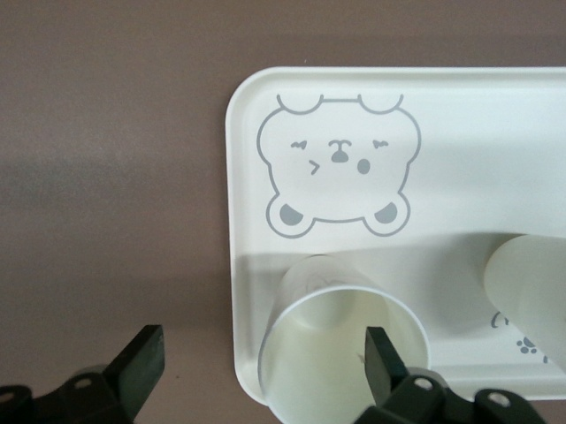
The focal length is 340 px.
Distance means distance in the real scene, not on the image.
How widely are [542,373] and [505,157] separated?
16.1cm

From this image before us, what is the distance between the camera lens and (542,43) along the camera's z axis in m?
0.214

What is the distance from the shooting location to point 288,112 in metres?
0.212

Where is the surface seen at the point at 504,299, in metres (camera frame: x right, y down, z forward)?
(0.136, 0.052, 0.212)

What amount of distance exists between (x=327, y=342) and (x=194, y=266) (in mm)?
101

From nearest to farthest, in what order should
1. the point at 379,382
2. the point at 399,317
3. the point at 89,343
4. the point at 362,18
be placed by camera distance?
the point at 379,382, the point at 399,317, the point at 362,18, the point at 89,343

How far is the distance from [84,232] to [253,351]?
138 mm

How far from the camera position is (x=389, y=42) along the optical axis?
21.1 centimetres

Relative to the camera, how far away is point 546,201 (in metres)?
0.228

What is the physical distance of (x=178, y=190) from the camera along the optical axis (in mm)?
221

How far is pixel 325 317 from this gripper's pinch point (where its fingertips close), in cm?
7.8

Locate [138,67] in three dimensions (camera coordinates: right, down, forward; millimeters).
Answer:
(-91, -91, 209)

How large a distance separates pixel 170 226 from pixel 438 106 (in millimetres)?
188

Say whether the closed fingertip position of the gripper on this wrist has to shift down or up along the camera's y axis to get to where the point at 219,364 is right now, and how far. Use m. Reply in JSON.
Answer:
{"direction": "down", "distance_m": 0.043}

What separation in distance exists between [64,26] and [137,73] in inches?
1.95

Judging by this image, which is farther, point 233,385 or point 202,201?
point 233,385

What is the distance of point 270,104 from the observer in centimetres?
21.1

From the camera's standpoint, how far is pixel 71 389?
0.335 feet

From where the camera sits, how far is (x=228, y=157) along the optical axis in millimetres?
205

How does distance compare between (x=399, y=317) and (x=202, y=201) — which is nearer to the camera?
(x=399, y=317)

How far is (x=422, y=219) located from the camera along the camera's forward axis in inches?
8.92

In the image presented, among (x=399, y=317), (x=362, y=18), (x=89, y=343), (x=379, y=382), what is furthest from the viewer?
(x=89, y=343)

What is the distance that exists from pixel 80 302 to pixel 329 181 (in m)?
0.187

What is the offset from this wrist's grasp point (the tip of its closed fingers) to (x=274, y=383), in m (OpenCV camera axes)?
(0.005, 0.020, 0.002)

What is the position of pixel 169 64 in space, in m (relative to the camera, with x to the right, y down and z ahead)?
(-0.072, -0.093, 0.209)

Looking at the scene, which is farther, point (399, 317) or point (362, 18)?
point (362, 18)

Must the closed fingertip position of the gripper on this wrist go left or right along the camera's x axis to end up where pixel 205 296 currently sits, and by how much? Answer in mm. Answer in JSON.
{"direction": "left", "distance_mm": 44}
